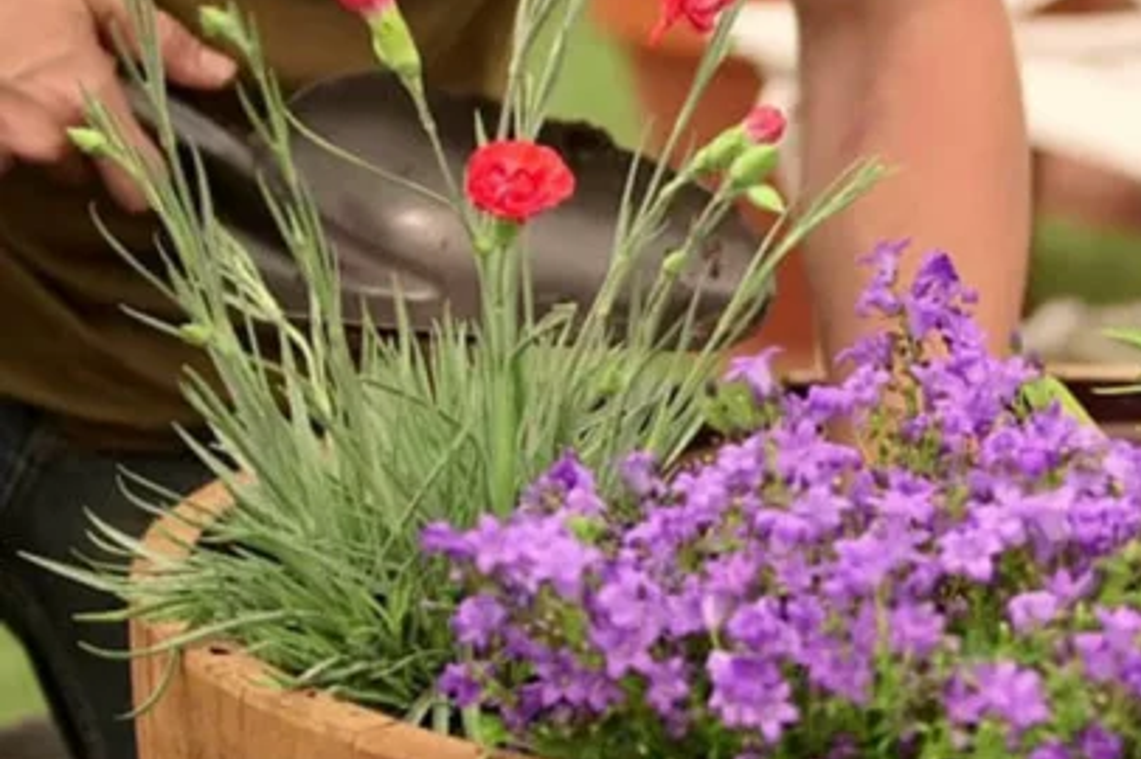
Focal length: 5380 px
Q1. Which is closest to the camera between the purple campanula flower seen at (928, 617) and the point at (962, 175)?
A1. purple campanula flower seen at (928, 617)

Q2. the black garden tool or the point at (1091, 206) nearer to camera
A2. black garden tool

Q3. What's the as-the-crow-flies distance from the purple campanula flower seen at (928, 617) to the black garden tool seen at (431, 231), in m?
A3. 0.38

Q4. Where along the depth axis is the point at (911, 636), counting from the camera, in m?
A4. 1.47

